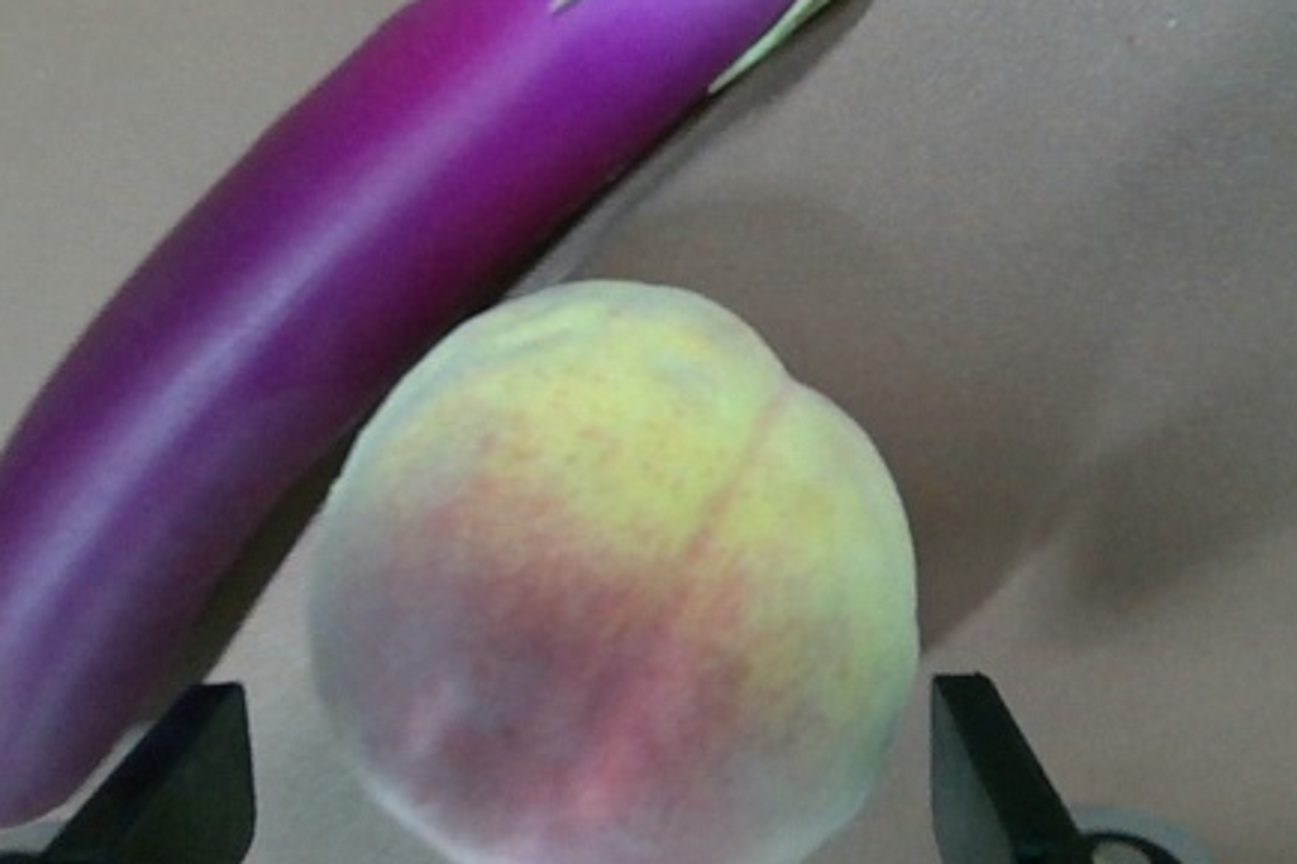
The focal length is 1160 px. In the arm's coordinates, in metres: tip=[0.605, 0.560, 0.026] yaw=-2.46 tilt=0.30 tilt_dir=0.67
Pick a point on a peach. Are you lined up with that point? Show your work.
Peach: at (614, 638)
Where the gripper would land: (594, 700)
Error right in the picture ≈ 0.017 m
Error up in the picture ≈ 0.027 m
Picture right, in the arm's axes = (cos(yaw), sin(yaw)) = (cos(-2.46), sin(-2.46)) = (-0.777, -0.630)
Picture up, in the arm's axes = (-sin(yaw), cos(yaw)) = (0.630, -0.777)
Move = error right × picture right + error up × picture up = 0.017 × (-0.777, -0.630) + 0.027 × (0.630, -0.777) = (0.004, -0.032) m
Goal = tip + move = (0.605, 0.560) + (0.004, -0.032) = (0.609, 0.528) m
Length of the move = √(0.004² + (-0.032)²) = 0.032 m
Lined up (within 0.02 m)? 0.032 ≥ 0.02, so no
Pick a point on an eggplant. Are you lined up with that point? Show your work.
Eggplant: at (398, 231)
Where the gripper would land: (594, 700)
Error right in the picture ≈ -0.020 m
Error up in the picture ≈ 0.068 m
Picture right, in the arm's axes = (cos(yaw), sin(yaw)) = (cos(-2.46), sin(-2.46)) = (-0.777, -0.630)
Picture up, in the arm's axes = (-sin(yaw), cos(yaw)) = (0.630, -0.777)
Move = error right × picture right + error up × picture up = -0.020 × (-0.777, -0.630) + 0.068 × (0.630, -0.777) = (0.058, -0.040) m
Goal = tip + move = (0.605, 0.560) + (0.058, -0.040) = (0.663, 0.520) m
Length of the move = √(0.058² + (-0.040)²) = 0.070 m
Lined up (within 0.02 m)? 0.070 ≥ 0.02, so no
